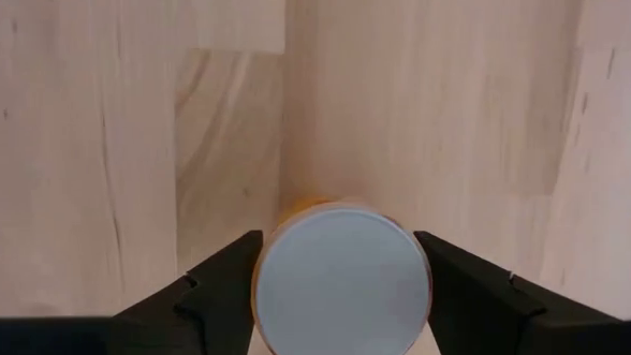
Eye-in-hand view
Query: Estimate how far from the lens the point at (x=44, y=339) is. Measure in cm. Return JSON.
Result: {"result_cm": 3.3}
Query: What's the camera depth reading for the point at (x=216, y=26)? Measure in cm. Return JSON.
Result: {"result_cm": 14.6}
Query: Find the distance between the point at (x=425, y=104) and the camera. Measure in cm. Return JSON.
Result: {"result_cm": 16.2}
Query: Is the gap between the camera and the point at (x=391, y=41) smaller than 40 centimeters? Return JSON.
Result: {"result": true}
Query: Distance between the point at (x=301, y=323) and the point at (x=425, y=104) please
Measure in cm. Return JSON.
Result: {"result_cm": 11.8}
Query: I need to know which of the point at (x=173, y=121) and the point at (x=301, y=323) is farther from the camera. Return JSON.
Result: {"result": "point at (x=173, y=121)"}
